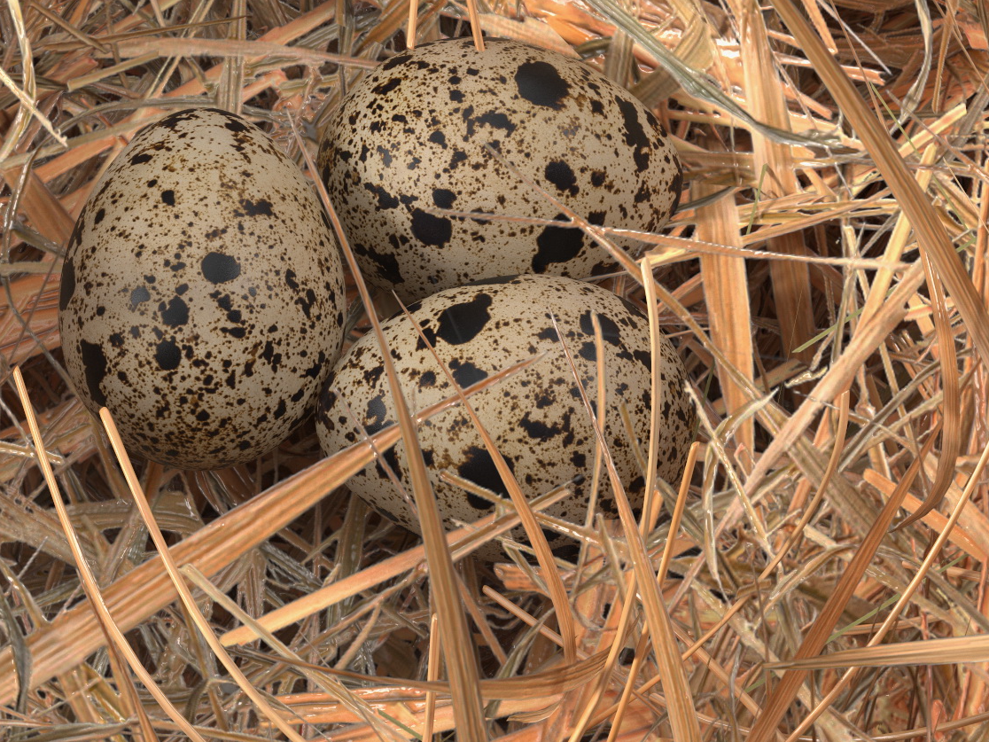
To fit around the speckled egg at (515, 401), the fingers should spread 2.2 centimetres.
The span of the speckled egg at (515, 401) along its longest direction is 3.7 centimetres.
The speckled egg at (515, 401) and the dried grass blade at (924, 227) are 4.5 centimetres apart.
